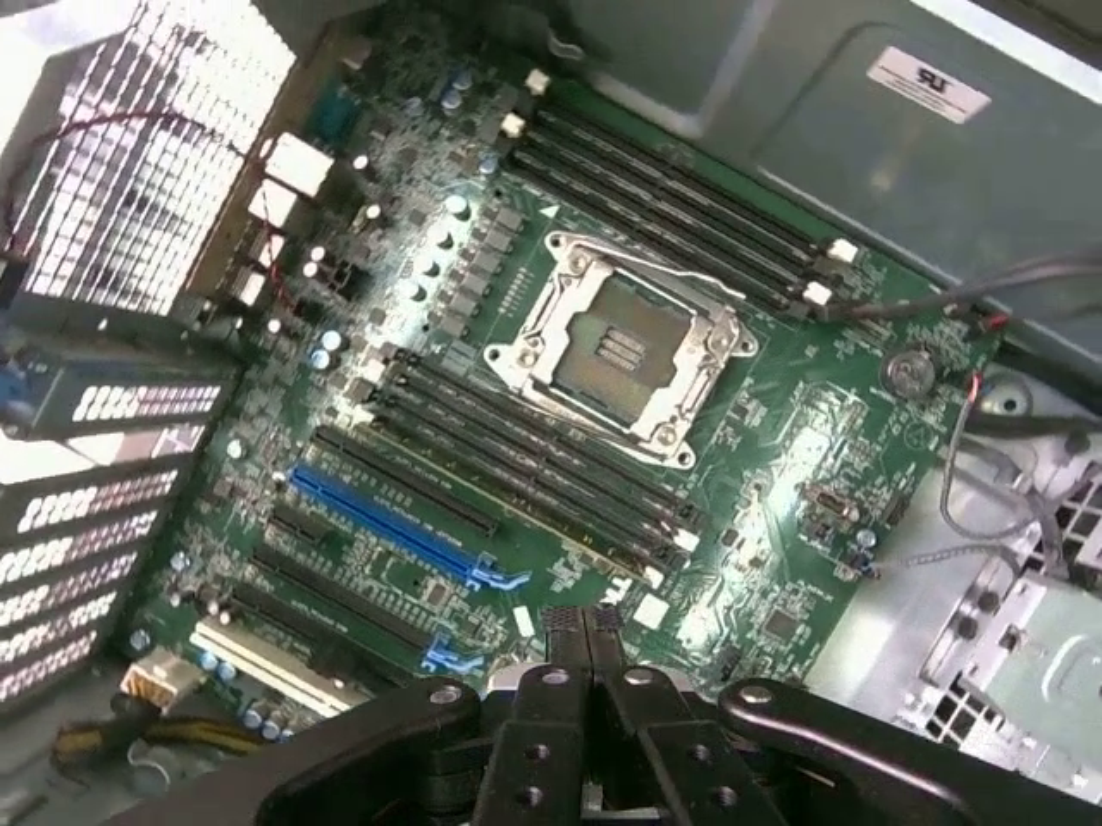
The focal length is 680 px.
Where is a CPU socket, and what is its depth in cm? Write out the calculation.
Location: (622, 348)
Edges: (539, 297), (710, 391)
Apparent size = √((710 - 539)² + (391 - 297)²) = 195 px
Physical size ≈ 8.4 cm
Depth = focal length × physical size / apparent size = 680 × 8.4 / 195 = 29.3 cm
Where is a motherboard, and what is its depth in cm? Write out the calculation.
Location: (544, 379)
Edges: (245, 315), (845, 605)
Apparent size = √((845 - 245)² + (605 - 315)²) = 666 px
Physical size ≈ 29.6 cm
Depth = focal length × physical size / apparent size = 680 × 29.6 / 666 = 30.2 cm
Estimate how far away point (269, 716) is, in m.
0.307
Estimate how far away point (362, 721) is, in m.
0.091
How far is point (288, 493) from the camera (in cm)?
30.5
